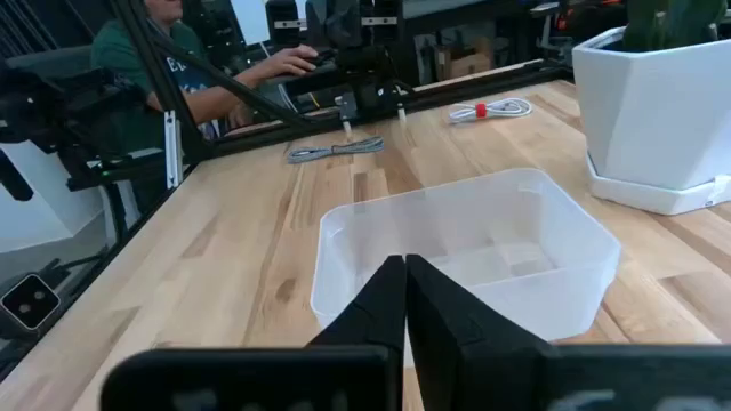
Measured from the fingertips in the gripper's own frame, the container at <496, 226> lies 4.1 inches to the right, 3.3 inches down and 8.8 inches forward.
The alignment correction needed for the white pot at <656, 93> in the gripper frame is 8.1 inches to the right and 1.5 inches up.
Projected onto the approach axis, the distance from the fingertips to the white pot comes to 7.8 inches.
